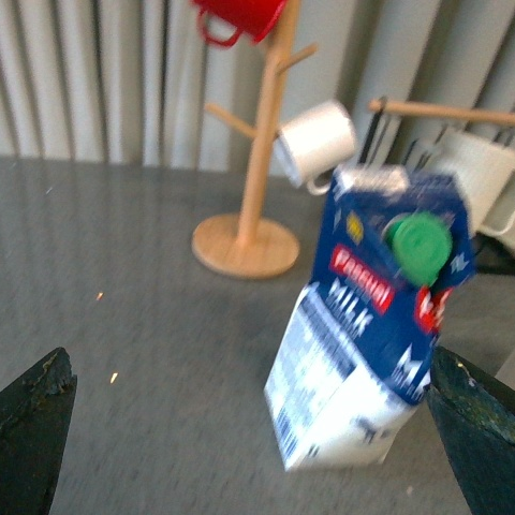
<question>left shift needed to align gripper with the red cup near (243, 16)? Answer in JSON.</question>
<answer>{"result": false}</answer>
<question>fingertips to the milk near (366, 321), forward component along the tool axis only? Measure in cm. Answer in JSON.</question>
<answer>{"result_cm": 11.4}</answer>
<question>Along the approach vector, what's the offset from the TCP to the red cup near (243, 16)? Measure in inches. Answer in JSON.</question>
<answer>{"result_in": 13.0}</answer>
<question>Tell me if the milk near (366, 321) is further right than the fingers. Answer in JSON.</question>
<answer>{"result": true}</answer>
